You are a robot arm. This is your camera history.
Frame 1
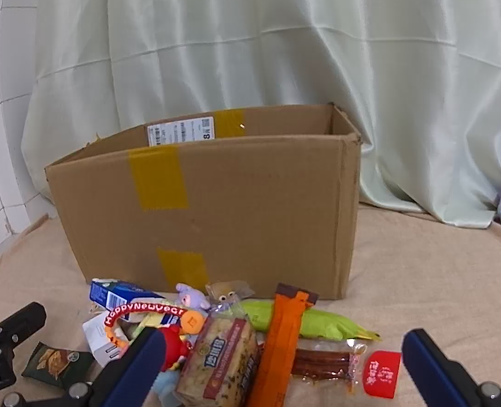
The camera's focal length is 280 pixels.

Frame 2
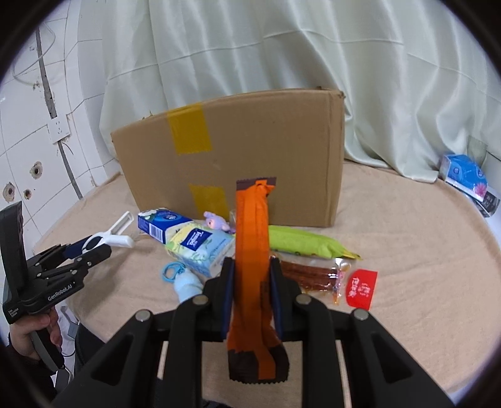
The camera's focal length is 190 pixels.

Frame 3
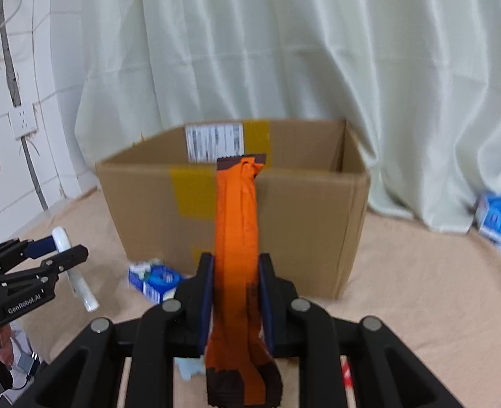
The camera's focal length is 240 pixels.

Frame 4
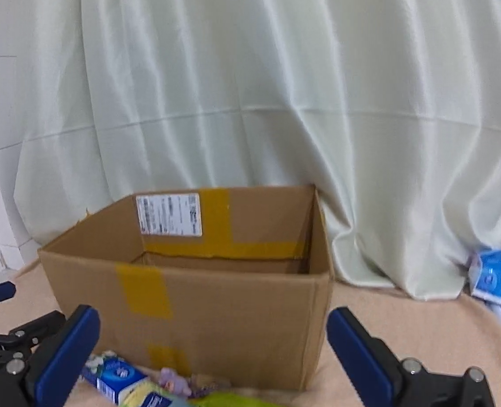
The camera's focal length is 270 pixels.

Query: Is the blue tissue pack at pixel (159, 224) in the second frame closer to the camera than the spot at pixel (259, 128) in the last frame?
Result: yes
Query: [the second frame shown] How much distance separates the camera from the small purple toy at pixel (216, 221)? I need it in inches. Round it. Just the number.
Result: 9
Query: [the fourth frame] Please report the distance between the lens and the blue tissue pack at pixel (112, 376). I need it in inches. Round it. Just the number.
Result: 9
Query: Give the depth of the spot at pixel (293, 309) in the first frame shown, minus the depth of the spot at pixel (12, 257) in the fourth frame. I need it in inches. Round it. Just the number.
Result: -12
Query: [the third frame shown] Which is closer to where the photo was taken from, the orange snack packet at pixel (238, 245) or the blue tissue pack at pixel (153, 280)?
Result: orange snack packet
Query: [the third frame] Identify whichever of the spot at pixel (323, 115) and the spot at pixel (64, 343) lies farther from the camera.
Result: spot at pixel (323, 115)
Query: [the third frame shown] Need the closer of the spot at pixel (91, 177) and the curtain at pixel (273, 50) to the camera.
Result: curtain at pixel (273, 50)
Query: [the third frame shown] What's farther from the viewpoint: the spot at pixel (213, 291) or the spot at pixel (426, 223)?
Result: spot at pixel (426, 223)
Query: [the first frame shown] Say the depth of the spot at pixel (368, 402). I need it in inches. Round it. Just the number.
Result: 6
